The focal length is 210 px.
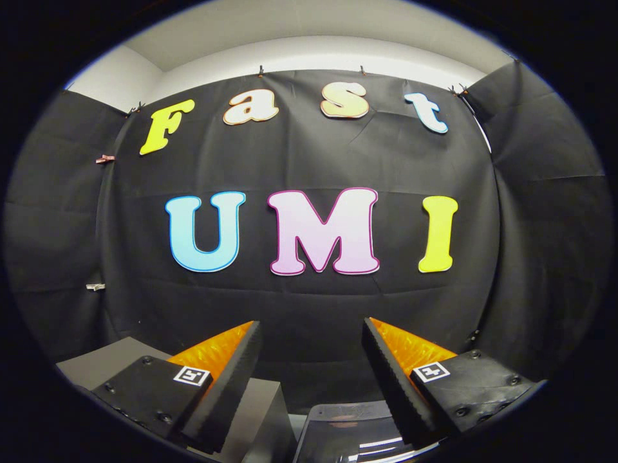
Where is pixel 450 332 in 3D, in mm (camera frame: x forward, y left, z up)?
(650, -607, -490)

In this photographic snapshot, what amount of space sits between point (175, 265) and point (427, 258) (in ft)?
3.18

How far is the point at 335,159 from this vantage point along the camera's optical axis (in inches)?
27.87

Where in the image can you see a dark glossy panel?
(345, 431)

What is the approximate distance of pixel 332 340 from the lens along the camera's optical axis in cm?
67.5

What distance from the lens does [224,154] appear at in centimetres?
73.3

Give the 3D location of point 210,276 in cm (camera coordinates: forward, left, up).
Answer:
(70.9, 36.6, -19.0)

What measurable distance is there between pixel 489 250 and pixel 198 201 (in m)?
1.22

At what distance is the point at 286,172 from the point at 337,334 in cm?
68.9

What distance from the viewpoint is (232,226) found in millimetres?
713

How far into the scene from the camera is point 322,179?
0.70 meters

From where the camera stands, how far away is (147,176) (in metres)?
0.75

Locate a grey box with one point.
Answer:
(107,363)

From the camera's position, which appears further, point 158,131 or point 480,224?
point 158,131

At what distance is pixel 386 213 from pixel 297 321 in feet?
1.75

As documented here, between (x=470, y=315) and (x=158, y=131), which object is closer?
(x=470, y=315)

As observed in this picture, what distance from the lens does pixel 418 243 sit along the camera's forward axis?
675mm

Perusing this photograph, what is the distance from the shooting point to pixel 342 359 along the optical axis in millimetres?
669
